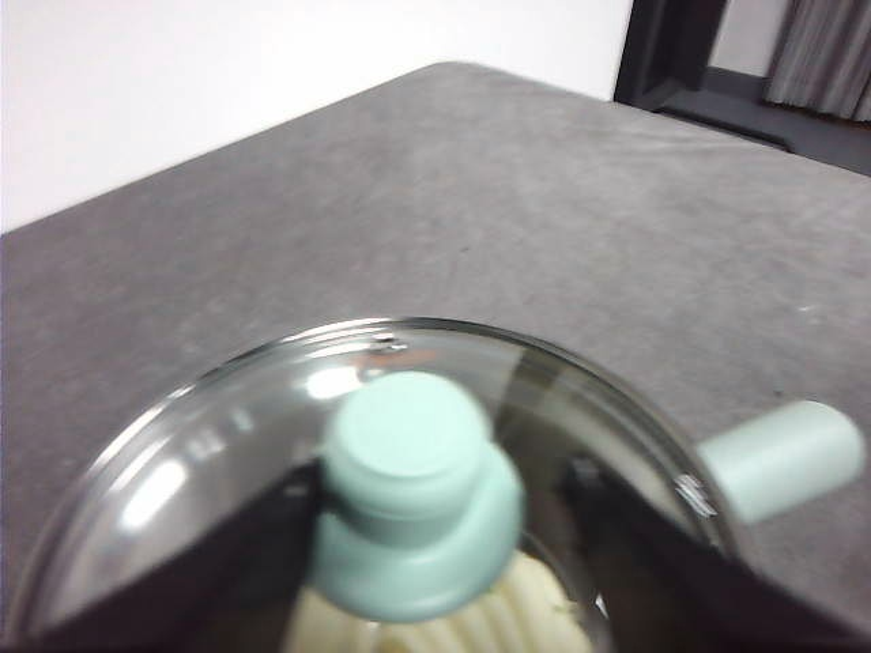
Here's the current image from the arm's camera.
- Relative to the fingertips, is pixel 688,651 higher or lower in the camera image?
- Lower.
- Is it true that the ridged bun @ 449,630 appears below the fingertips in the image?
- Yes.
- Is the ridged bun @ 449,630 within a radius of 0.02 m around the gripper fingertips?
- No.
